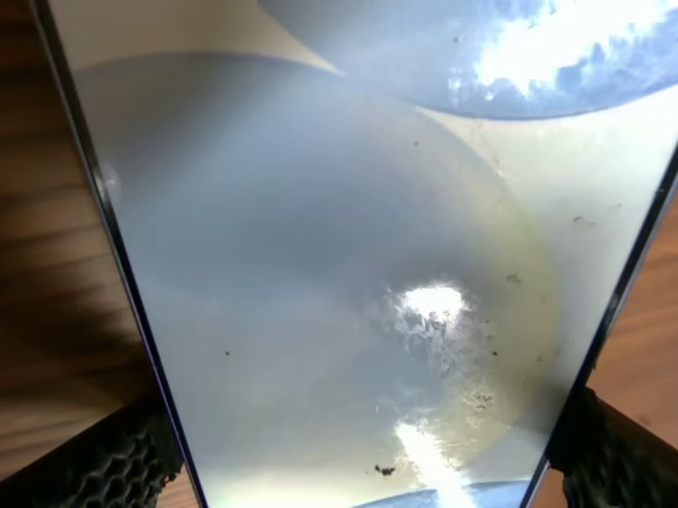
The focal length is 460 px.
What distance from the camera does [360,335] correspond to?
0.249ft

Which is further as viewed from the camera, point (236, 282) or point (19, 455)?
point (19, 455)

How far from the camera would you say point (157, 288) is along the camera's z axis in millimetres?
69

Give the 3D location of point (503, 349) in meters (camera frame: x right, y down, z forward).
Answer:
(0.029, 0.017, 0.080)

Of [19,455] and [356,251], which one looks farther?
[19,455]

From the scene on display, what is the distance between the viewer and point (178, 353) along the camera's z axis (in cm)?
7.5

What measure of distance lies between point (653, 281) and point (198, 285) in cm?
14.8

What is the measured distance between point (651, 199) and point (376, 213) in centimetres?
4.1

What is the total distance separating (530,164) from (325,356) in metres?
0.044

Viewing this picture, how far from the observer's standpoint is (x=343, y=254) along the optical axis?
2.67 inches

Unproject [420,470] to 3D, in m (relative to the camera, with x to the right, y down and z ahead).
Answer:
(0.017, 0.046, 0.096)

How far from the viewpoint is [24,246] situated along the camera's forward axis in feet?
0.225

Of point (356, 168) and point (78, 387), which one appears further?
point (78, 387)

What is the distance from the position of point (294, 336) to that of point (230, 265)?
0.016 metres

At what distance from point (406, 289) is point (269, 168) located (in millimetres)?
28

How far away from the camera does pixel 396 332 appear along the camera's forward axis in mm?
76

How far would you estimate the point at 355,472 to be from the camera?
9.5cm

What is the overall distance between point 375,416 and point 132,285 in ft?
0.161

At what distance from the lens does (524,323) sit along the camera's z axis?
7.7cm

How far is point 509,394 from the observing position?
0.086m

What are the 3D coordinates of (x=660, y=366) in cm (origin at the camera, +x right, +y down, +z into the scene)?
(14.1, 4.9, 19.6)
